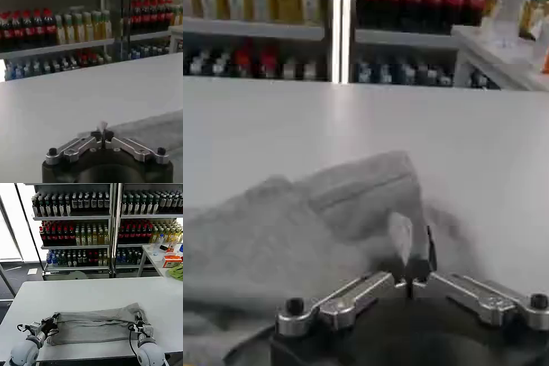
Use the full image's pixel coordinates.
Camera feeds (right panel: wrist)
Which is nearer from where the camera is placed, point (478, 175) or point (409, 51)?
point (478, 175)

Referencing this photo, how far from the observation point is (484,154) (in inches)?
15.26

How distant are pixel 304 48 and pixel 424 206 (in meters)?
1.254

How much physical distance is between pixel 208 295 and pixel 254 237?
4.8cm

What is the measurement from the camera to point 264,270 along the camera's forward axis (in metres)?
0.217

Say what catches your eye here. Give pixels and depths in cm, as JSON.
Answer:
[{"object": "shirt", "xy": [246, 243], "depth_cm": 23.3}]

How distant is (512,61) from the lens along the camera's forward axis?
0.768m

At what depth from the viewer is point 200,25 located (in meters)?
1.139

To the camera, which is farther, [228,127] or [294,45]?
[294,45]

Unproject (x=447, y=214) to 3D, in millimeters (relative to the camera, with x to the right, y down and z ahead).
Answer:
(66, 26, 294)

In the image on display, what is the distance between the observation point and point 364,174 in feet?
0.930

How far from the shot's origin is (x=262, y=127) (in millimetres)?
402

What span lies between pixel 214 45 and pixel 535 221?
4.630 ft

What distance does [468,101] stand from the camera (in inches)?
20.49

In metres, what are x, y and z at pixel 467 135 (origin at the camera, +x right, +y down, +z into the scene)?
(0.118, -0.055, 0.424)

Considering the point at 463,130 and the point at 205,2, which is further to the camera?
the point at 205,2

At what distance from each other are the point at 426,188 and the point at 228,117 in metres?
0.234

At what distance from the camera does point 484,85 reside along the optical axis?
4.419 ft
